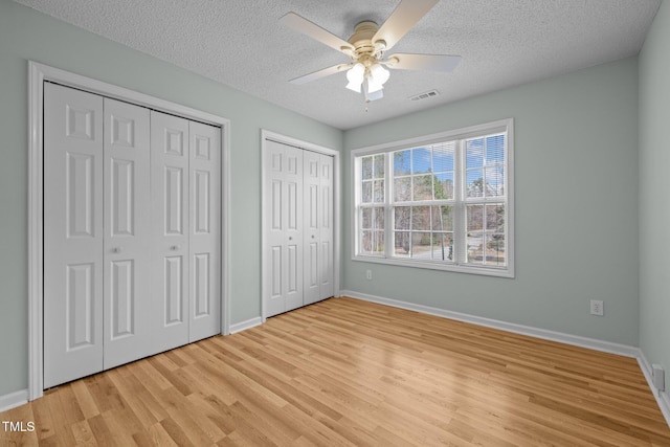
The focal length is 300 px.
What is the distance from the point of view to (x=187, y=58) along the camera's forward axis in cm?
262

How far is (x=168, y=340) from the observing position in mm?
2730

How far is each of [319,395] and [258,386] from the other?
46 cm

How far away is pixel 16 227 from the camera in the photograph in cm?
194

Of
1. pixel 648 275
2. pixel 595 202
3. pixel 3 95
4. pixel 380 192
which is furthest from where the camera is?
pixel 380 192

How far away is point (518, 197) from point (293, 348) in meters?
2.76

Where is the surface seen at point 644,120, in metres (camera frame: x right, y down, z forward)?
(2.46, -0.82, 2.38)

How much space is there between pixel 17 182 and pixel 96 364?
1.41 meters

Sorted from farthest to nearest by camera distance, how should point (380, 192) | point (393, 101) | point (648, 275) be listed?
point (380, 192) > point (393, 101) > point (648, 275)

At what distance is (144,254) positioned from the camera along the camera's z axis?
2564 millimetres

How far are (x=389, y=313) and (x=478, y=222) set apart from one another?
5.09ft

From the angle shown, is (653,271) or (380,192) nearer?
(653,271)

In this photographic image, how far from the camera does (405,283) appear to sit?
13.2 ft

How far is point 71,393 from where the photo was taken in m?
2.06

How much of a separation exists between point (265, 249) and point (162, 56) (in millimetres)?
2107

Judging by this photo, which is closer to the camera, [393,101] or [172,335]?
[172,335]

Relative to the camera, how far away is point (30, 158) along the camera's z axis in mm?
1975

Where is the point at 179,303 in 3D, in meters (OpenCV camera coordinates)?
(-1.46, 0.75, 2.82)

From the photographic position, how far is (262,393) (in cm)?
206

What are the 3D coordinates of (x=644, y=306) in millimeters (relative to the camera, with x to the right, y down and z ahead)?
(2471, 661, 2393)

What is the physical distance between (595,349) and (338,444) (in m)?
2.62

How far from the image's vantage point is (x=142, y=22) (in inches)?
84.5

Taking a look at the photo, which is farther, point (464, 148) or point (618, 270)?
point (464, 148)
